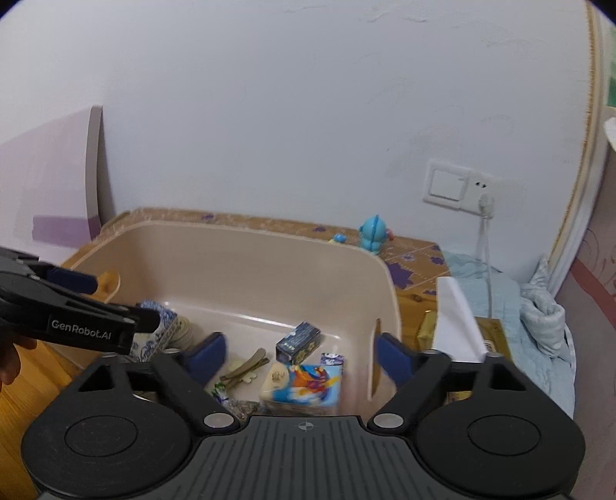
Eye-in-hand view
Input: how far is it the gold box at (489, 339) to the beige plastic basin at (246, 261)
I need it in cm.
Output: approx. 27.1 cm
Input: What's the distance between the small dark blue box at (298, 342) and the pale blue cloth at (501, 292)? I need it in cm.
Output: approx. 41.1 cm
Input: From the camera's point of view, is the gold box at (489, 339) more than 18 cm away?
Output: yes
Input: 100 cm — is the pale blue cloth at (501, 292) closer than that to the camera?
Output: yes
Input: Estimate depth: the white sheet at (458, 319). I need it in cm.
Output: approx. 25.9 cm
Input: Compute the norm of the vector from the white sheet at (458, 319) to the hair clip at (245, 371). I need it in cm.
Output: approx. 22.3 cm
